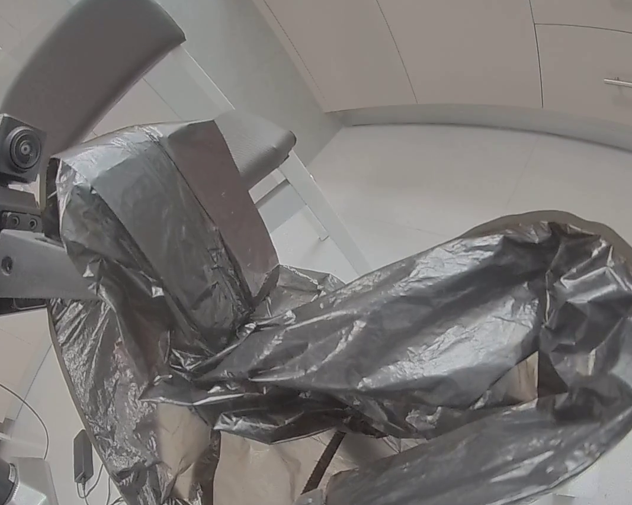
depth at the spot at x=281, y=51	104.4 cm
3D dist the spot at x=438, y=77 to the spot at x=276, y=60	55.8 cm
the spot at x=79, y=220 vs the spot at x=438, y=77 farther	The spot at x=438, y=77
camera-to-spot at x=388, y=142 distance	107.3 cm
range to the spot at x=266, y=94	105.7 cm
